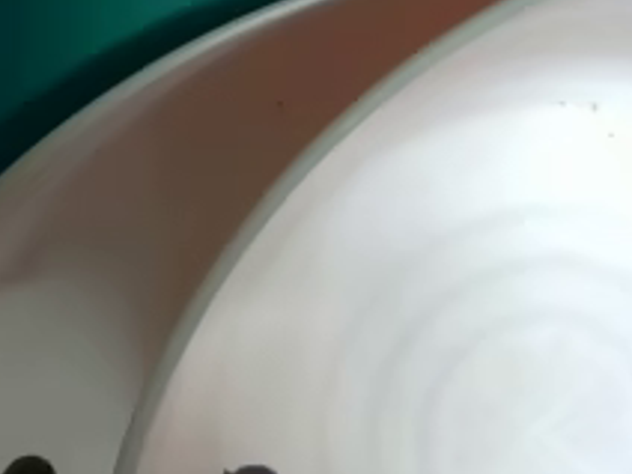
**distance camera point (618, 314)
(Unit: inches)**
5.2in

**I'd like the distance from the camera to point (630, 16). (Unit: inches)**
4.5in

**How far do you reckon point (180, 40) is from point (618, 314), in inches?**
2.6in

